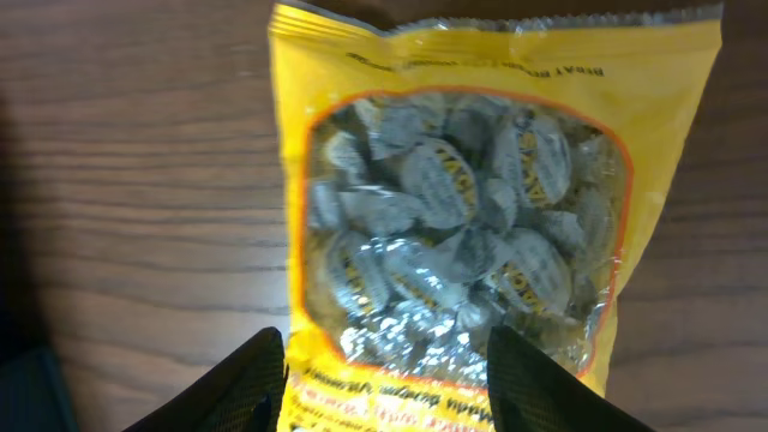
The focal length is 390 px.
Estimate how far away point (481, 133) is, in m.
0.09
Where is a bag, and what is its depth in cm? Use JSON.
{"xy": [484, 133], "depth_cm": 9.4}
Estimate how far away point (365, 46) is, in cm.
10.1
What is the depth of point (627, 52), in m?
0.09
